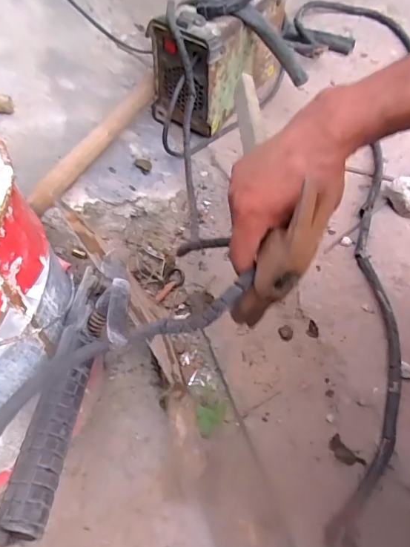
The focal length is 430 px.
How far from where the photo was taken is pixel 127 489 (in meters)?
0.528

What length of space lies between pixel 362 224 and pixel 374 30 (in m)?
0.654

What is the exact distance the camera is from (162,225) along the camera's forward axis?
767 millimetres

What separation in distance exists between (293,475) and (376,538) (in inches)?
4.33

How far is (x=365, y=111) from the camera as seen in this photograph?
1.022 ft

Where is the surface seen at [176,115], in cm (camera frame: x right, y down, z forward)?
(-5.7, -32.0, 87.0)

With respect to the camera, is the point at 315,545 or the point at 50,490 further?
the point at 315,545

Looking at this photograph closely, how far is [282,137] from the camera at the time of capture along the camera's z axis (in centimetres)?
33.4

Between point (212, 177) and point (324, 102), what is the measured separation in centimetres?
49.9

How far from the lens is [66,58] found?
0.949 m

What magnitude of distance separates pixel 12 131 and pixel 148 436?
0.579 metres

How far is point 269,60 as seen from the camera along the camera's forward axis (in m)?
0.916

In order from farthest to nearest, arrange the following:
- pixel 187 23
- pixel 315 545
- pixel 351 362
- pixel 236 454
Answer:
pixel 187 23, pixel 351 362, pixel 236 454, pixel 315 545

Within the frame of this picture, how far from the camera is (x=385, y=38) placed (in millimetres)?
1047

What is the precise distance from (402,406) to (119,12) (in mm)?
1186

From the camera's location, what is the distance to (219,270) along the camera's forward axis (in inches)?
28.27

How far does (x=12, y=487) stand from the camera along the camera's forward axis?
0.318 m

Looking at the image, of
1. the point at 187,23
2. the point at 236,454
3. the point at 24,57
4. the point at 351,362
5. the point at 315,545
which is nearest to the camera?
the point at 315,545

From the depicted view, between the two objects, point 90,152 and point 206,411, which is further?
point 90,152

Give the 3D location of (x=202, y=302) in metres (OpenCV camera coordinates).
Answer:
(-0.004, 0.046, 0.676)

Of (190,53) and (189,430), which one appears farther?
(190,53)

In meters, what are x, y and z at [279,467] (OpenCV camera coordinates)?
(0.094, 0.245, 0.545)

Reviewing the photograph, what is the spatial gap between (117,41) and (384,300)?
0.892 m
